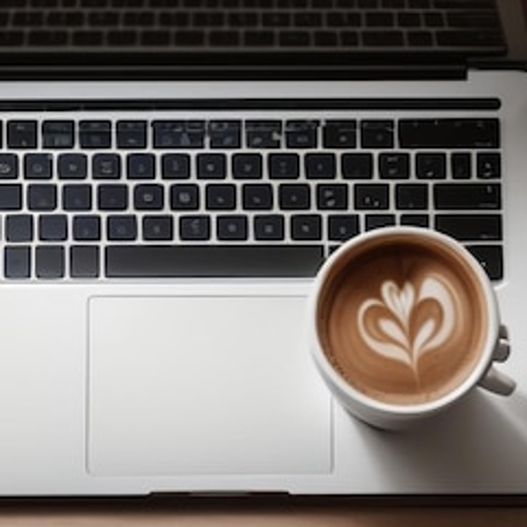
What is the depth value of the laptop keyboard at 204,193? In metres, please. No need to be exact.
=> approx. 0.80 m
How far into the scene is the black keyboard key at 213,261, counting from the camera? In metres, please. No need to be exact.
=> approx. 0.80 m
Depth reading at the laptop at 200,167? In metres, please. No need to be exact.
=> approx. 0.80 m
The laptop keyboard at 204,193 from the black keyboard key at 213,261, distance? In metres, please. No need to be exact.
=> approx. 0.03 m
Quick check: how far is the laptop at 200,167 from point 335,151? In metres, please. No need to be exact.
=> approx. 0.07 m
